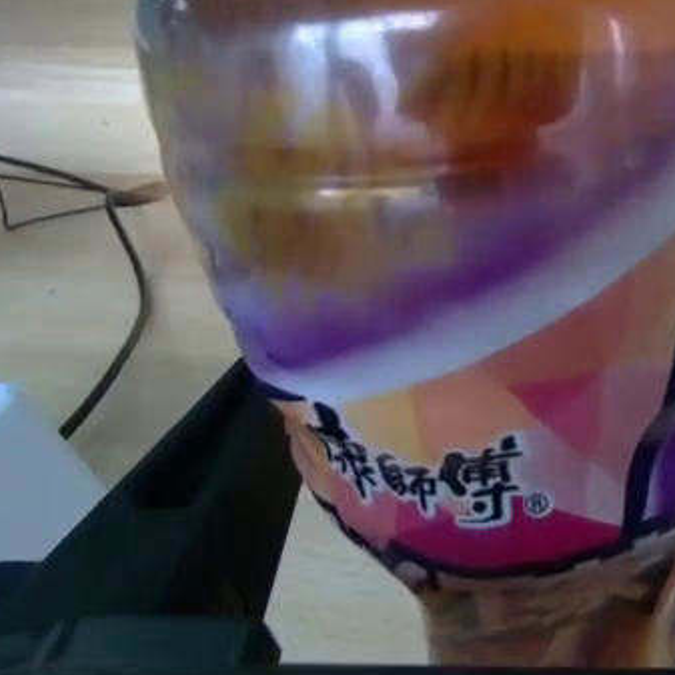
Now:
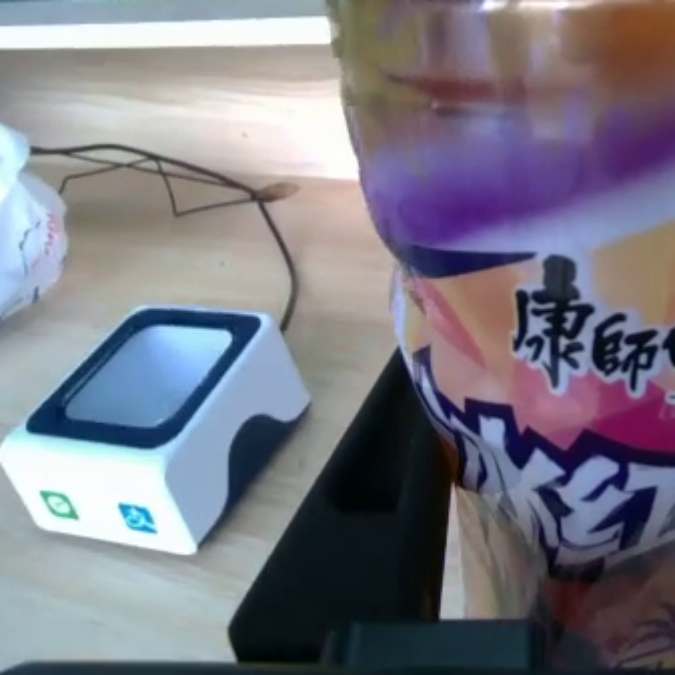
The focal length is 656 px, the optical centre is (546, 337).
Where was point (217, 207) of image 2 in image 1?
[63, 216]
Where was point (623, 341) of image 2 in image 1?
moved
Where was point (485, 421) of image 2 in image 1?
on the gripper
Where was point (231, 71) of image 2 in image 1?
[69, 35]
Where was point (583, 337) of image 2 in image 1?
moved
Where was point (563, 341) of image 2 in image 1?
moved
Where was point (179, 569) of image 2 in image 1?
out of view
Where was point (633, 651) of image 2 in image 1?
moved
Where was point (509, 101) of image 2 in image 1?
moved
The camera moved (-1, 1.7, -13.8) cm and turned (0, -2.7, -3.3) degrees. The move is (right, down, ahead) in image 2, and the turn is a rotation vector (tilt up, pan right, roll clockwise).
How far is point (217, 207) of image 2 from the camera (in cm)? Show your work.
In image 1: (63, 216)
Lens distortion: small
With the camera's turn undone = (63, 216) rotated by (0, 2.7, 3.3) degrees = (116, 194)
Parallax in x = 116 - 217 = -101 px
Pixels from centre = 116 - 546 = -430 px
Depth = (focal length * move right - pixels from centre * move ahead) / parallax = (656 * (-1) - (-430) * (-13.8)) / (-101) = (-656 - 5934) / (-101) = -6590 / (-101) = 65.2 cm
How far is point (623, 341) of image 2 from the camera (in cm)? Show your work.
In image 1: it moved, so can't triangulate
Depth: about 6.6 cm
